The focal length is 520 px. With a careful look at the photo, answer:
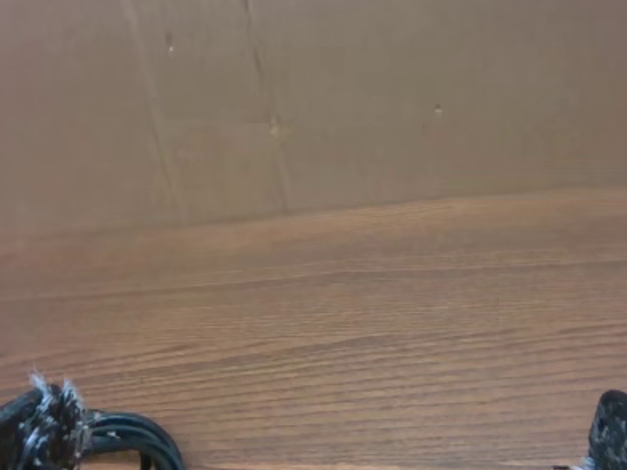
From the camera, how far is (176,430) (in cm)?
36.0

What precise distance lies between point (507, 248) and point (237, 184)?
0.34m

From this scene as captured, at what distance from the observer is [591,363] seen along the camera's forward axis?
1.111ft

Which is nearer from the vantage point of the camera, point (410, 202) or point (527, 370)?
point (527, 370)

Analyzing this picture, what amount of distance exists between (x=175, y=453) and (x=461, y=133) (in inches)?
17.35

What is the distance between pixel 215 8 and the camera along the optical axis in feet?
1.87

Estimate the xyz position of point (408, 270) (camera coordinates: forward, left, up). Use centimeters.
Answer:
(48.7, -9.0, -3.4)

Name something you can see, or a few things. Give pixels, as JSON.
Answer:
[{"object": "cables", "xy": [146, 454]}]

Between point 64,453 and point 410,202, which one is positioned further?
point 410,202

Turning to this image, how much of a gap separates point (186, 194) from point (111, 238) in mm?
118

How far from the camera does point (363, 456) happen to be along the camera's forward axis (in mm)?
311

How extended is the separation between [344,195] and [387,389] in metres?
0.33

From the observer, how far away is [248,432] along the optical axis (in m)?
0.35

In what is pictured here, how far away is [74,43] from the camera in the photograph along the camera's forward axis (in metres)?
0.62

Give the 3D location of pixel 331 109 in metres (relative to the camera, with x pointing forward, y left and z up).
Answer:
(0.598, -0.022, 0.145)

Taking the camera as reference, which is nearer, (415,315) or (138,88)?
(415,315)

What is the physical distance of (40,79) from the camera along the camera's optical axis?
0.64 meters

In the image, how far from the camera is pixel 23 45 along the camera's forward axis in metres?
0.63
